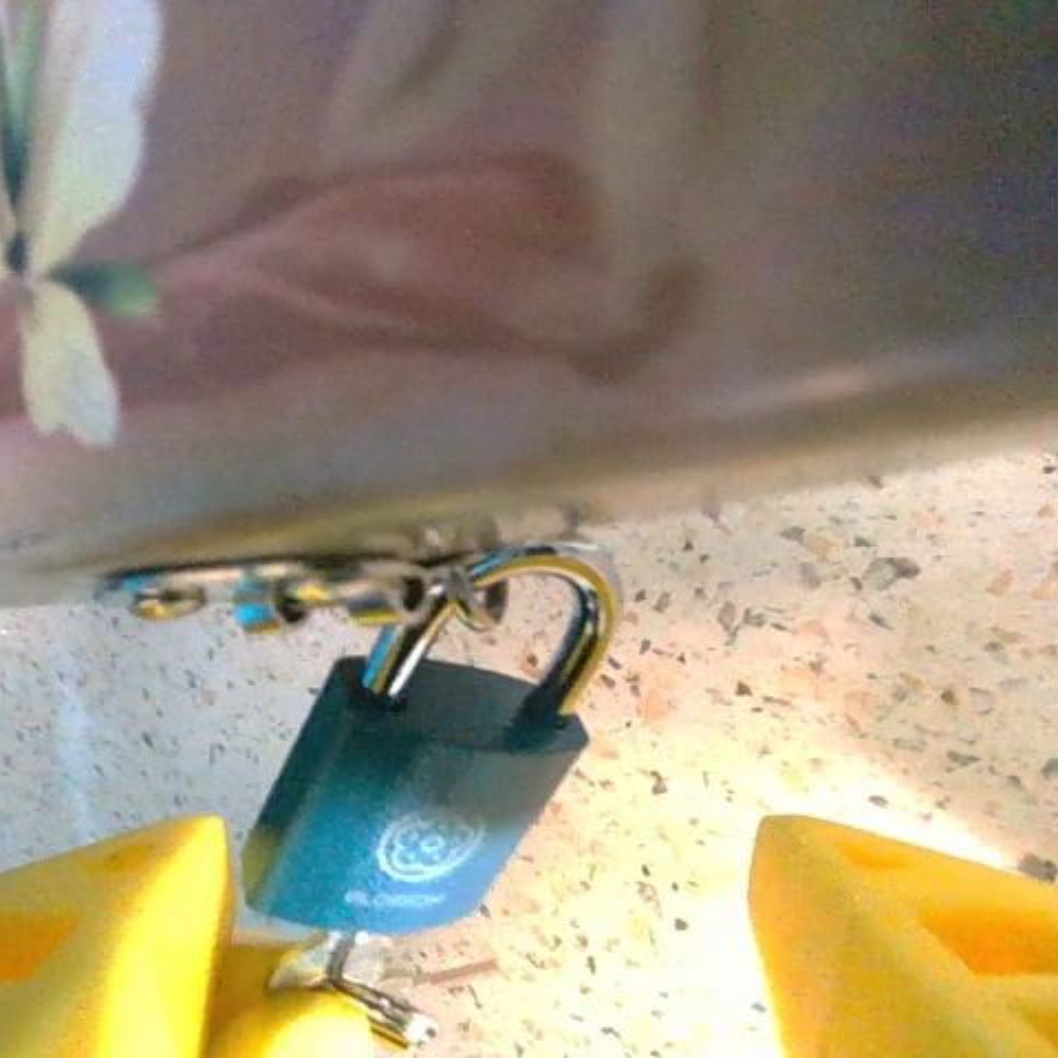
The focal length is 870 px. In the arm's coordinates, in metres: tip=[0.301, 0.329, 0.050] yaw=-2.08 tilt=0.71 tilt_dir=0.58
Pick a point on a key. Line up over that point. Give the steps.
Key: pixel (353, 990)
Going straight down, the gripper lands at: (489, 858)
Gap right in the image ≈ -0.012 m
Gap up in the image ≈ -0.016 m
Image right, in the arm's axes = (cos(yaw), sin(yaw)) = (cos(-2.08), sin(-2.08)) = (-0.487, -0.873)
Image up, in the arm's axes = (-sin(yaw), cos(yaw)) = (0.873, -0.487)
Move = gap right · image right + gap up · image up = -0.012 · (-0.487, -0.873) + (-0.016) · (0.873, -0.487) = (-0.008, 0.018) m
New position = tip + move = (0.301, 0.329) + (-0.008, 0.018) = (0.293, 0.347) m
Distance to move = √((-0.008)² + 0.018²) = 0.01970 m
Lined up already (within 0.02 m)? 0.01970 < 0.02, so yes
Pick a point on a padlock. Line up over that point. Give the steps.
Padlock: pixel (406, 829)
Going straight down, the gripper lands at: (489, 858)
Gap right in the image ≈ -0.003 m
Gap up in the image ≈ 0.007 m
Image right, in the arm's axes = (cos(yaw), sin(yaw)) = (cos(-2.08), sin(-2.08)) = (-0.487, -0.873)
Image up, in the arm's axes = (-sin(yaw), cos(yaw)) = (0.873, -0.487)
Move = gap right · image right + gap up · image up = -0.003 · (-0.487, -0.873) + 0.007 · (0.873, -0.487) = (0.008, -0.001) m
New position = tip + move = (0.301, 0.329) + (0.008, -0.001) = (0.309, 0.328) m
Distance to move = √(0.008² + (-0.001)²) = 0.008 m
Lined up already (within 0.02 m)? 0.008 < 0.02, so yes
